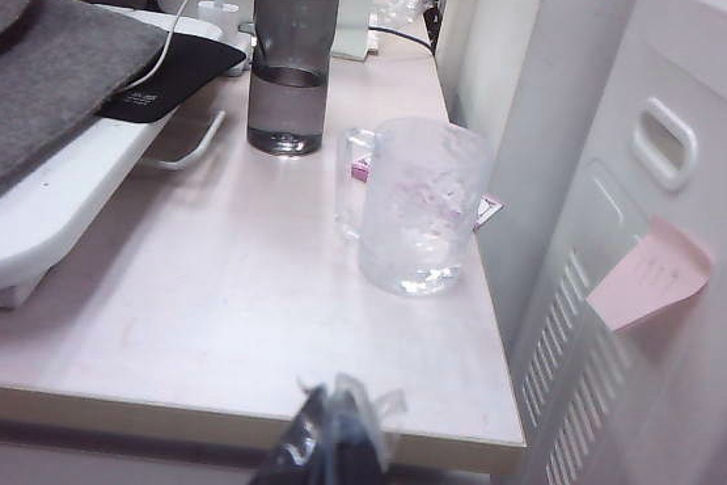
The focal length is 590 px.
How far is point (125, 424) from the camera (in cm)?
30.7
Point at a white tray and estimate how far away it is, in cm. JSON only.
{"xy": [37, 216], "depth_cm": 31.7}
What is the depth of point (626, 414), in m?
0.409
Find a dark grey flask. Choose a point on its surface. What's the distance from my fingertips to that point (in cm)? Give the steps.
Where the fingertips would meet: pixel (327, 410), depth ≈ 9.5 cm
Dark grey flask: pixel (292, 39), depth ≈ 50.6 cm
Forward = object depth − fingertip depth = 50.6 − 9.5 = 41.1 cm
Right of the fingertips ≈ -7.0 cm
Down from the fingertips ≈ -15.0 cm
Total distance = √(forward² + right² + down²) = √(41.1² + (-7.0)² + (-15.0)²) = 44.3 cm
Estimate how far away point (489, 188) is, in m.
0.584
